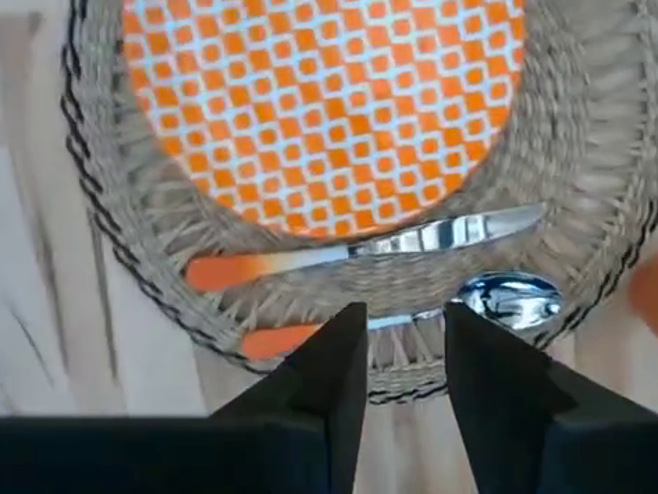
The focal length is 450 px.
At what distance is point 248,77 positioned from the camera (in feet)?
0.840

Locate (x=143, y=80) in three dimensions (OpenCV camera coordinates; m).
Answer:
(-0.098, -0.089, 0.250)

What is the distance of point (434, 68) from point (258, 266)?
0.155 metres

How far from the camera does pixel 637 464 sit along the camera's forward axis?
41 millimetres

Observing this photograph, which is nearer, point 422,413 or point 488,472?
point 488,472

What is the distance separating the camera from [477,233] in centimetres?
28.5

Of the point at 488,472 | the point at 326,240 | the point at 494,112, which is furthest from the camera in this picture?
the point at 326,240

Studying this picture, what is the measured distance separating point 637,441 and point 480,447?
4.4 cm

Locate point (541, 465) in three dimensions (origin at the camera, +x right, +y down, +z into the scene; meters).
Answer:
(0.029, 0.030, 0.059)

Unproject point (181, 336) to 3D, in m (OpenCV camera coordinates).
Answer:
(-0.098, 0.059, 0.312)

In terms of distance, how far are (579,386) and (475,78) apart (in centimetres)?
22.2

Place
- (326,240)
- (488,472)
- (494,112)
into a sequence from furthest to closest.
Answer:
(326,240)
(494,112)
(488,472)

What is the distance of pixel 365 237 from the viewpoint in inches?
11.42

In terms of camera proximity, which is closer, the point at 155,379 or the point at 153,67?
the point at 153,67

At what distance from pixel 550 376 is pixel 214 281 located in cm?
24.5

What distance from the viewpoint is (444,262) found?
29.2 centimetres

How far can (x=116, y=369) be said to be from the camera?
321 millimetres

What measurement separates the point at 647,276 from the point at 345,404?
0.313 meters

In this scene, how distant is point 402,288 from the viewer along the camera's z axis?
297 mm

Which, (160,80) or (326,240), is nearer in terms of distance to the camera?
(160,80)

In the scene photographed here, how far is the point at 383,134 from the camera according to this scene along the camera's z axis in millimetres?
260

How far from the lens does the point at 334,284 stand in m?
0.298

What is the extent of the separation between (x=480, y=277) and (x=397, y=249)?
5.7cm
